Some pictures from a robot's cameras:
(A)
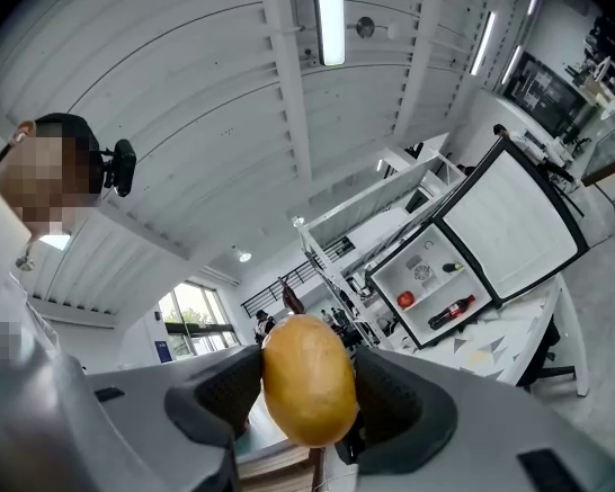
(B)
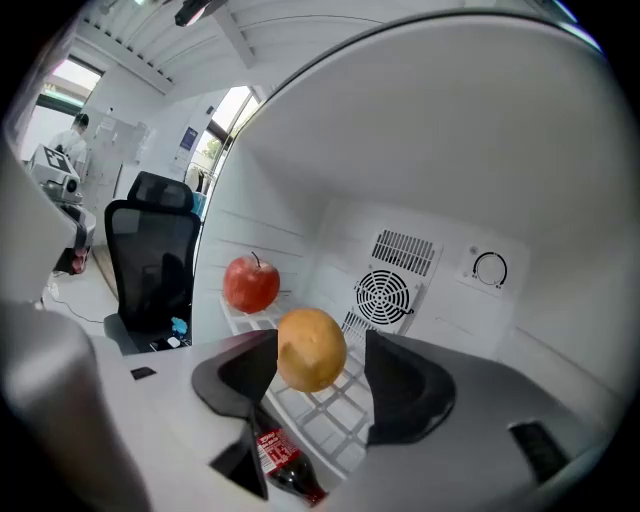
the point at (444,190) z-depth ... 0.4 ft
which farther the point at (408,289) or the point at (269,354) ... the point at (408,289)
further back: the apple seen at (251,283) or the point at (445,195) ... the apple seen at (251,283)
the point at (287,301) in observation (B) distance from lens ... 1.0 ft
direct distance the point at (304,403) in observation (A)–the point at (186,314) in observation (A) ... 17.4 ft
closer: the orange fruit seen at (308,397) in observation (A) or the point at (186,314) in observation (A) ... the orange fruit seen at (308,397) in observation (A)
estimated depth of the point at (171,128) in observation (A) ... 3.2 ft
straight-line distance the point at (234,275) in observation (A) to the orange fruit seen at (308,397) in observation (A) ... 24.5 ft
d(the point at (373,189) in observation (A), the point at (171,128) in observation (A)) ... 5.8 ft
